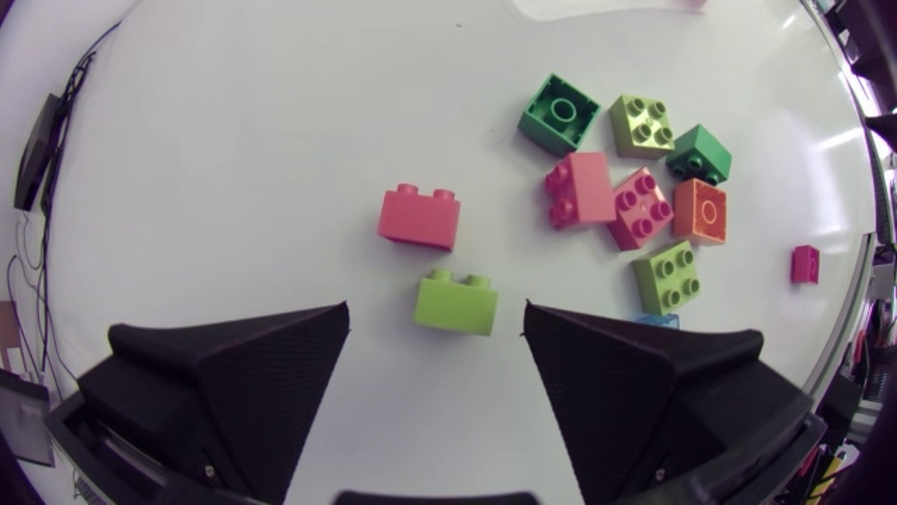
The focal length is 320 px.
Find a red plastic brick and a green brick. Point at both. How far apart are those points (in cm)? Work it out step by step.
Red plastic brick: pixel (418, 216), depth ≈ 12.7 cm
Green brick: pixel (456, 306), depth ≈ 12.1 cm
Offset across the image ≈ 3.8 cm
Depth offset = 12.7 - 12.1 = 0.6 cm
Distance = sqrt(offset across the image^2 + depth offset^2) = sqrt(3.8^2 + 0.6^2) = 3.8 cm
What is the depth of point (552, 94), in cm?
15.1
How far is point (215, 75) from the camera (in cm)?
18.4
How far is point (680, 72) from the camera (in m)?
0.162
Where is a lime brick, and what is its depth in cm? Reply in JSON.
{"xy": [665, 271], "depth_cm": 13.0}
